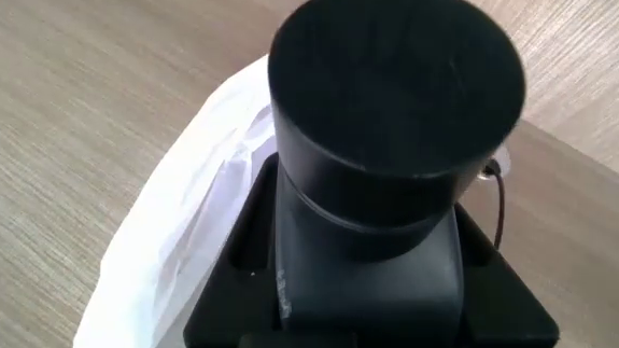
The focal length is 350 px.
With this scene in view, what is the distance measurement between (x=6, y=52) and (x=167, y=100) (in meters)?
0.17

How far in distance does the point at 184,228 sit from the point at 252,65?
0.481ft

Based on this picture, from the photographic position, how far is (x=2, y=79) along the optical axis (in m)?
0.33

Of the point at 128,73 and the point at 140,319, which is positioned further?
the point at 128,73

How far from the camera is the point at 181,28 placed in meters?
0.39

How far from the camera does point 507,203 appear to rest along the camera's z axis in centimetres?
34.9

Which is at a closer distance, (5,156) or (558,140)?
(5,156)

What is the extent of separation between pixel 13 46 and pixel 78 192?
7.15 inches

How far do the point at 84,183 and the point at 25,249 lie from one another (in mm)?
65

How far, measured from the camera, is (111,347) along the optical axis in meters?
0.20

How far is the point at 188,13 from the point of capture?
0.40 meters

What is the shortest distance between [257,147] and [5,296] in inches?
8.65

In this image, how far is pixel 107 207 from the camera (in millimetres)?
295

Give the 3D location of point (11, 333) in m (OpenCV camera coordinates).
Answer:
(-0.213, 0.114, 0.248)

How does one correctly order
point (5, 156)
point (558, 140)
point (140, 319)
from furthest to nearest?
point (558, 140)
point (5, 156)
point (140, 319)

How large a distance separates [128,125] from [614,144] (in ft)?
1.60

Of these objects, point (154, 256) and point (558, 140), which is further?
point (558, 140)

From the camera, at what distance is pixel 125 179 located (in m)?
0.31

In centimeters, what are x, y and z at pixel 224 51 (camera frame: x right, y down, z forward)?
(-9.2, -13.4, 38.3)

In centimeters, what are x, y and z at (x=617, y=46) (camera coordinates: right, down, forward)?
(26.3, -10.9, 29.5)

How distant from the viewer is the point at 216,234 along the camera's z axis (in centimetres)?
28.5

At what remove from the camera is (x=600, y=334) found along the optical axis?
303mm

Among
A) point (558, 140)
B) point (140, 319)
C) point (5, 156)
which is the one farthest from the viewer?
point (558, 140)
